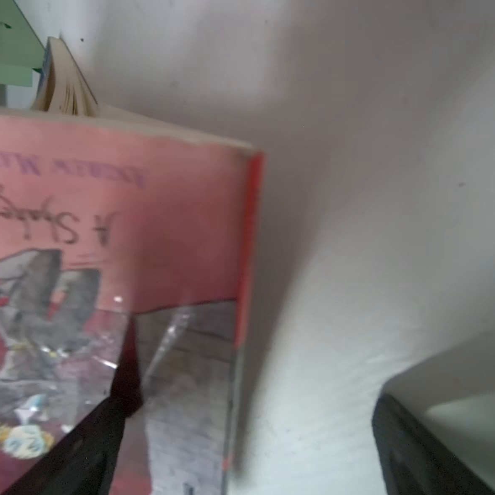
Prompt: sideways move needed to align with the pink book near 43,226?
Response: 5.7 centimeters to the left.

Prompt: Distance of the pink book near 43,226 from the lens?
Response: 7.8 centimeters.

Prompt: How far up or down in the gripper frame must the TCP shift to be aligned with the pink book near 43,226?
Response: 5.8 centimeters up.

